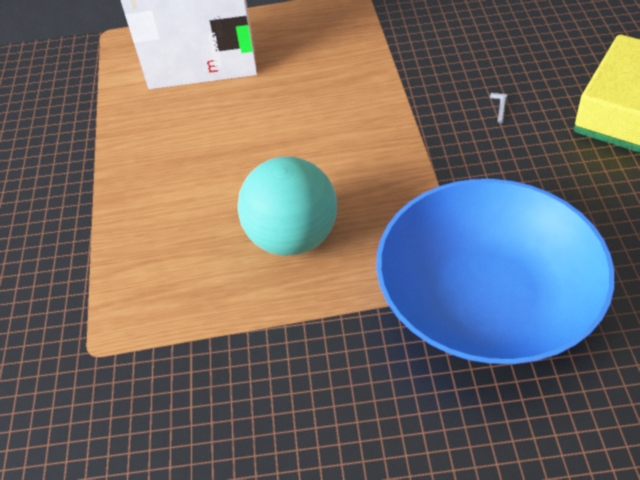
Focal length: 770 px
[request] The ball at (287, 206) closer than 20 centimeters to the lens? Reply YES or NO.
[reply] NO
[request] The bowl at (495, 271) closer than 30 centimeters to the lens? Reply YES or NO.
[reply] NO
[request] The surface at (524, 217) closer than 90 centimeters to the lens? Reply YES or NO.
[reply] YES
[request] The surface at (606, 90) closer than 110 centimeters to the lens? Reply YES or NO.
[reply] YES
